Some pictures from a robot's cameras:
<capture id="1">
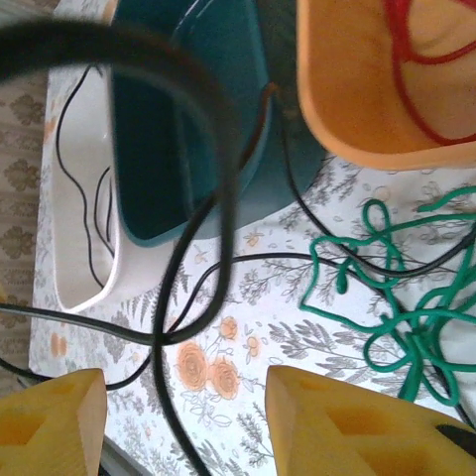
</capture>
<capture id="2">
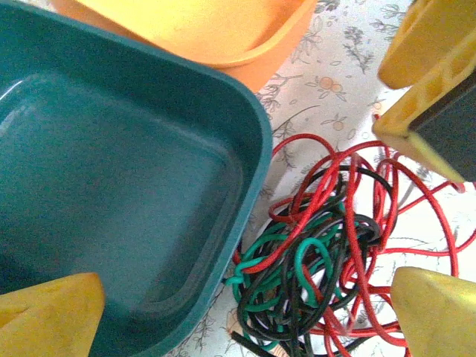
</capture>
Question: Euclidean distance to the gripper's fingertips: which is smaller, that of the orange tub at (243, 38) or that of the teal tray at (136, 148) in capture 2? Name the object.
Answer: The teal tray.

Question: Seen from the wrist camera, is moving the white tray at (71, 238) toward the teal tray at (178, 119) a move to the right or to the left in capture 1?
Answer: Right.

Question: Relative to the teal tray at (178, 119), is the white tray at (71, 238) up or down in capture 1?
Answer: Down.

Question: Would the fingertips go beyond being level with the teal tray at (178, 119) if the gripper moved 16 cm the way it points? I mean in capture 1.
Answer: No.

